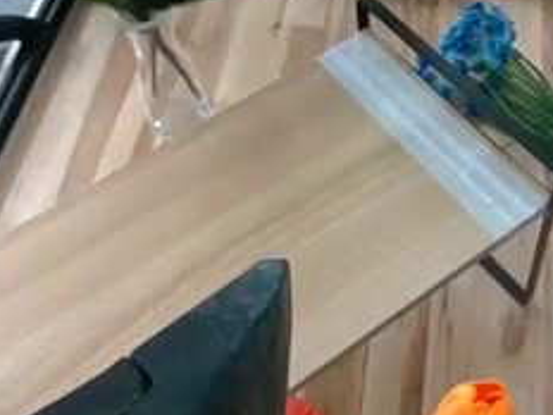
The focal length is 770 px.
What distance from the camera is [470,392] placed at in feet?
0.87

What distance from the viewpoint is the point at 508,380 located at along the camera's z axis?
566mm

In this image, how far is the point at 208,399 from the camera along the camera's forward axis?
0.07m

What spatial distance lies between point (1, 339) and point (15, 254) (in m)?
0.06

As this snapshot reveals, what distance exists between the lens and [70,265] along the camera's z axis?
1.627 feet

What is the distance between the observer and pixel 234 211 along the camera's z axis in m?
0.50

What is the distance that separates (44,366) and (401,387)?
0.840 feet

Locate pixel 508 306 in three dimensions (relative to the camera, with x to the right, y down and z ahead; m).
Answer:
(0.185, 0.078, 0.597)

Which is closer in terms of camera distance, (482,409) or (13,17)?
(482,409)

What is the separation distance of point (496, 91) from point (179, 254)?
0.34 meters

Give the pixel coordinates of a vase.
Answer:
(168, 82)

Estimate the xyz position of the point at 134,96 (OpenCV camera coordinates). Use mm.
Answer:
(-134, -108, 764)

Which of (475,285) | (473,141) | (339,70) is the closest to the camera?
(473,141)

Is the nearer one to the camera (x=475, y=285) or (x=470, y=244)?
(x=470, y=244)

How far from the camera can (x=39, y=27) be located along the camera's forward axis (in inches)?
31.49

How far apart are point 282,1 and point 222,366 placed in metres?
0.78

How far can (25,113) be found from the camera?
770mm

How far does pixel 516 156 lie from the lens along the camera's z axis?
0.50 m
